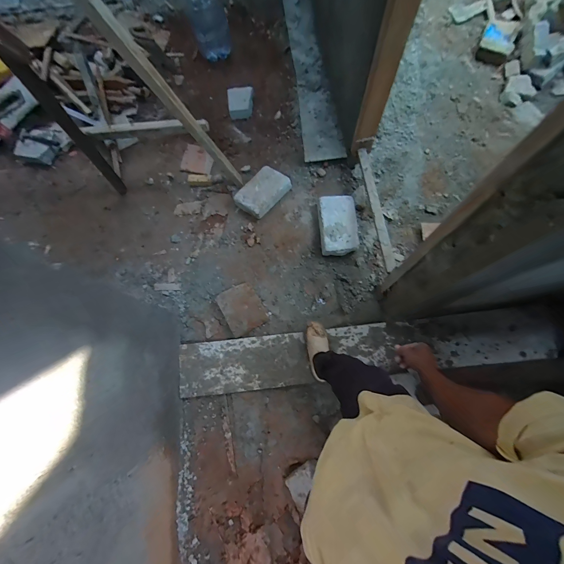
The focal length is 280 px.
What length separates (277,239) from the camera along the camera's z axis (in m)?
1.55

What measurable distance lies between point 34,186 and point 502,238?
2.33 metres

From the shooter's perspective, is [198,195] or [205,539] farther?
[198,195]

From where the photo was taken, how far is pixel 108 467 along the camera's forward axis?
80.2 centimetres

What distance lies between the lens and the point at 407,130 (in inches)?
67.03

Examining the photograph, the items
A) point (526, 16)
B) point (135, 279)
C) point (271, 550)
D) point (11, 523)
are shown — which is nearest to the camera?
point (11, 523)

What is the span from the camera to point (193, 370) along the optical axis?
4.378 ft

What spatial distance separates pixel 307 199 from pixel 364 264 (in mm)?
498

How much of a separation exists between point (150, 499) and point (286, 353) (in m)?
0.75

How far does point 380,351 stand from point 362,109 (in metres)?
1.17

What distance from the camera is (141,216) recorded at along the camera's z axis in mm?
1630

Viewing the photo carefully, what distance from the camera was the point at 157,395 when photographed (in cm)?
111.0

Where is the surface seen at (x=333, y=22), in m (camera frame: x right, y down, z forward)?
(0.291, -1.465, 1.562)

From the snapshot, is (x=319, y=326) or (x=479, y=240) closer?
(x=479, y=240)

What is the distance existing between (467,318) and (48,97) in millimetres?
1917

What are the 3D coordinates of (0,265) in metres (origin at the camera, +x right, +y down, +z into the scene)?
(-0.563, -0.032, 0.553)

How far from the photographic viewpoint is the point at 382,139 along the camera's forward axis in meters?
1.70

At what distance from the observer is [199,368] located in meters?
1.34

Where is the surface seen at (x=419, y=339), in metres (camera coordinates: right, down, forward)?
(0.645, 0.271, 1.297)

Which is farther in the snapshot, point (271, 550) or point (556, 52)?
point (556, 52)

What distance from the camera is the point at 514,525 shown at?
0.20 meters

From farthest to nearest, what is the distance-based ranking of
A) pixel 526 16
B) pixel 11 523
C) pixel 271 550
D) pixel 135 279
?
pixel 526 16 > pixel 135 279 > pixel 271 550 > pixel 11 523

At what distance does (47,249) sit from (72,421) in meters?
1.36
